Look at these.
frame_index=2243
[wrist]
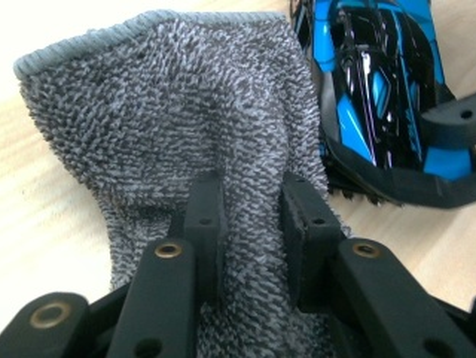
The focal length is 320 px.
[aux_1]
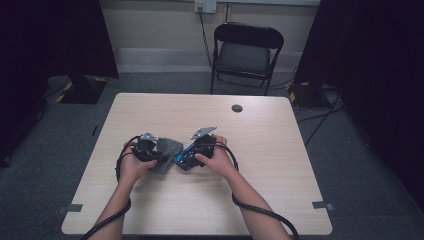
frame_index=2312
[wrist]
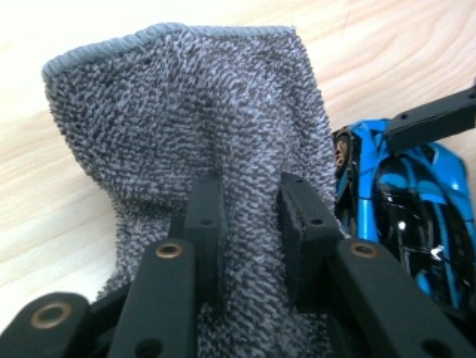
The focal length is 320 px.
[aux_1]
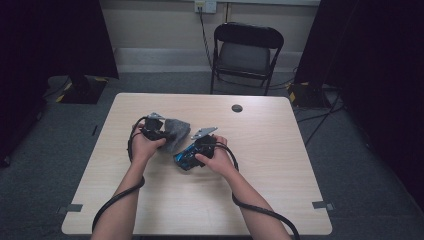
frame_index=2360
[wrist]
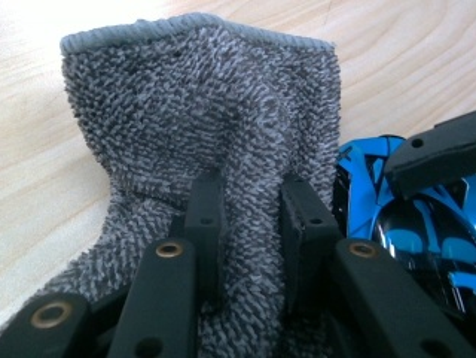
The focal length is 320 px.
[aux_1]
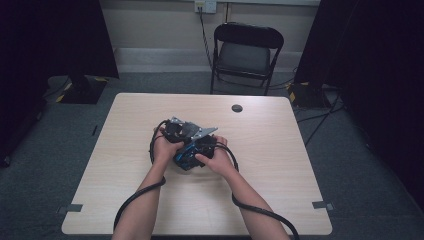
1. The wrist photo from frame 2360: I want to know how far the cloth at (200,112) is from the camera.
About 9.1 cm.
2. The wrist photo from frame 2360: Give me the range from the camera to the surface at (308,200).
About 8.4 cm.
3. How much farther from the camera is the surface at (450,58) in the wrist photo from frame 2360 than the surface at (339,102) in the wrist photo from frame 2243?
7.0 cm.
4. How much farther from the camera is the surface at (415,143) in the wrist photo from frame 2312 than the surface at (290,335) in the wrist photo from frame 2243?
8.6 cm.
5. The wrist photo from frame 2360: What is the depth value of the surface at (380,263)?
About 6.4 cm.
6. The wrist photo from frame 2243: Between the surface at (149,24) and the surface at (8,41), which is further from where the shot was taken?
The surface at (8,41).
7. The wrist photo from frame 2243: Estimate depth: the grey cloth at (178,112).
About 9.1 cm.
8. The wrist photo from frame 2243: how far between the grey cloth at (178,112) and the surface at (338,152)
About 5.5 cm.
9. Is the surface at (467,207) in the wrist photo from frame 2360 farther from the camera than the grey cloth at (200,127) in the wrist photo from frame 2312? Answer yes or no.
Yes.
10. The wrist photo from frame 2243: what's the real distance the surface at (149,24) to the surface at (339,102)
About 7.4 cm.
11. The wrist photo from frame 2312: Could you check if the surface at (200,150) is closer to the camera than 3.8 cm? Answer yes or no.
No.
